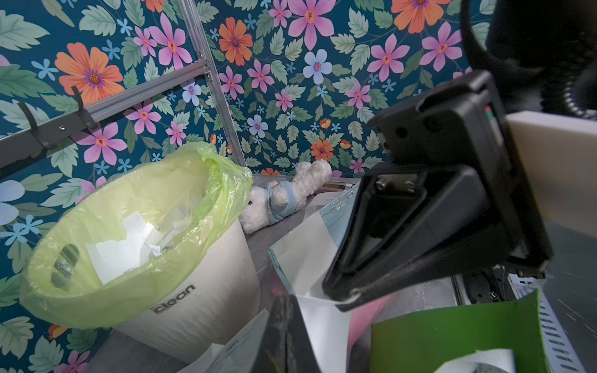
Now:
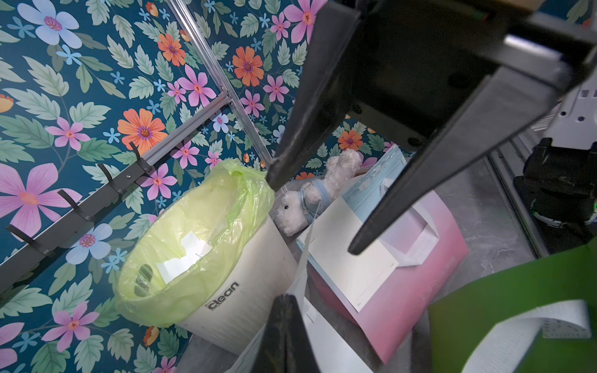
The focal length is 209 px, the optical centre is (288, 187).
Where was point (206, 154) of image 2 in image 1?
[169, 124]
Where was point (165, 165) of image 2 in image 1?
[115, 125]
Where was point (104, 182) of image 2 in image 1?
[24, 127]
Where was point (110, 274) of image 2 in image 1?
[11, 247]
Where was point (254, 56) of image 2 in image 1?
[245, 33]
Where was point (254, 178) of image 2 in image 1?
[232, 172]
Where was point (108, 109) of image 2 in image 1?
[45, 33]
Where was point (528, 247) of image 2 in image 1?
[450, 280]
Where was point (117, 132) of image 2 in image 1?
[53, 67]
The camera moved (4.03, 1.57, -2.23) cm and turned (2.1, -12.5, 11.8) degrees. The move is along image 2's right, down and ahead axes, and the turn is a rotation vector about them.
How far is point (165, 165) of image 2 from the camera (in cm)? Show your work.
In image 1: (115, 125)
Lens distortion: small
With the camera's turn undone = (115, 125) rotated by (-2.1, 12.5, -11.8) degrees = (175, 168)
Shift in x = 175 - 165 = 10 px
Pixels from centre = 175 - 288 = -113 px
Depth = (focal length * move right - pixels from centre * move ahead) / shift = (209 * 4.03 - (-113) * (-2.23)) / 10 = (842.27 - 251.99) / 10 = 590.28 / 10 = 59.0 cm
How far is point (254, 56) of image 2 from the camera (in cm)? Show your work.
In image 1: (245, 33)
Lens distortion: small, but non-square pixels can throw off triangulation
Depth: about 70.4 cm
